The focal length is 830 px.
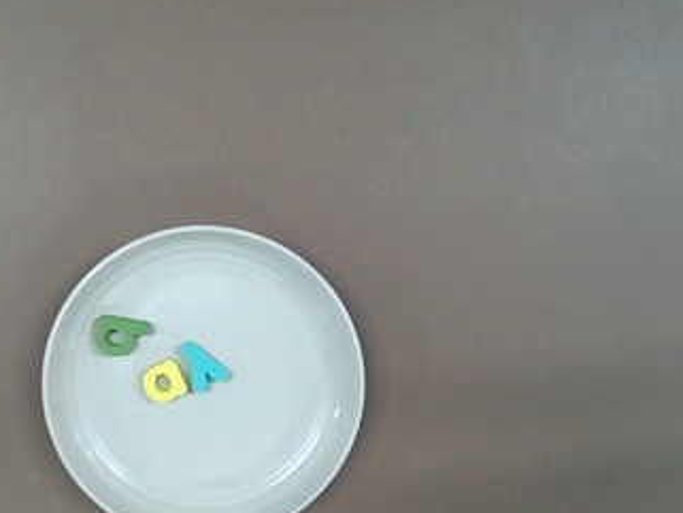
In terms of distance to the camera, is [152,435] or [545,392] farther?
[545,392]

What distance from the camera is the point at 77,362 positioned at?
495 mm

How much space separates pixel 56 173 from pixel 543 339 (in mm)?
328

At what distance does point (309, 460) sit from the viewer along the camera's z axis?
1.700 ft

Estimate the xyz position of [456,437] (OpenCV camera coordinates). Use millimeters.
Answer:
(74, 119, 545)

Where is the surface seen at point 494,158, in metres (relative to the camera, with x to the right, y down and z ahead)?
(0.094, -0.060, 0.545)

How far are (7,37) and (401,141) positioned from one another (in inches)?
9.90

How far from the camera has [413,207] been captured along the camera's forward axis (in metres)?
0.537

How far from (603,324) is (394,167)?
0.558 ft

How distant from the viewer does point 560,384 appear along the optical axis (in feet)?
1.821

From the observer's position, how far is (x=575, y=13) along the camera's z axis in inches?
21.66

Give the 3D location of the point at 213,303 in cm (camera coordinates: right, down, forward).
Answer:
(-8.1, 3.0, 51.4)

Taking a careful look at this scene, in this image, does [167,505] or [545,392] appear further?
[545,392]

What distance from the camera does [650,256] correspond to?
22.14 inches

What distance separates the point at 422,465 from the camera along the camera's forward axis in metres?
0.542

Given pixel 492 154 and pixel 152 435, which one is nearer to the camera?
pixel 152 435

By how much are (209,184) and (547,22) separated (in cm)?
23.2

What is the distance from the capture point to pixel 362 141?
531 mm

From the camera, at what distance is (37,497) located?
0.503 m

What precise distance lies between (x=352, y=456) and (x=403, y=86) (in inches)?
9.32

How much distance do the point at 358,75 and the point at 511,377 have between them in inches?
8.51
